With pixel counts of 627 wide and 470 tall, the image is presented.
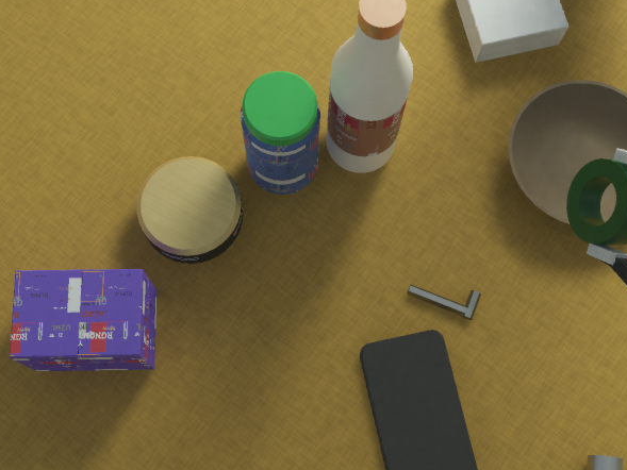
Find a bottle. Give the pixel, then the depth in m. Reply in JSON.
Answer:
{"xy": [369, 84], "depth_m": 0.663}

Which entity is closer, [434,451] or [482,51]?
[434,451]

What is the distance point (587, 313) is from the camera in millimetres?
784

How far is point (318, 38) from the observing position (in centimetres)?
84.9

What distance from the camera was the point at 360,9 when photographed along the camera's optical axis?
600 millimetres

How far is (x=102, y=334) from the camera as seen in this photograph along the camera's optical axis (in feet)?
2.287

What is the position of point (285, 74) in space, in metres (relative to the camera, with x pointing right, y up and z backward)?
(-0.021, 0.119, -0.702)

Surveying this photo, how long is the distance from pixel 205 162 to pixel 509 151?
0.251 m

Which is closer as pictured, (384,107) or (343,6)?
(384,107)

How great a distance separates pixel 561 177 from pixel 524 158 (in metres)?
0.037

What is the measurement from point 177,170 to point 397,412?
26.4 cm

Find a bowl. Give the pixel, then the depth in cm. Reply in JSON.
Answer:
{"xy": [575, 139], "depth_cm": 82.2}

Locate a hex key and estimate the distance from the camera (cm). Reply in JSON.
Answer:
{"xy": [447, 303], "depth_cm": 77.6}

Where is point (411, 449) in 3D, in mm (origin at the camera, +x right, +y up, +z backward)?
(77, -168, -744)

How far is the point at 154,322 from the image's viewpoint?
0.770m

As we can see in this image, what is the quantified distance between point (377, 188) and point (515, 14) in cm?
19.3

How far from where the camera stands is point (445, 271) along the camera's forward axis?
79.2 cm

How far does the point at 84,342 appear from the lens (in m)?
0.695

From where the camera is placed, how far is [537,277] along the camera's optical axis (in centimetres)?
79.2
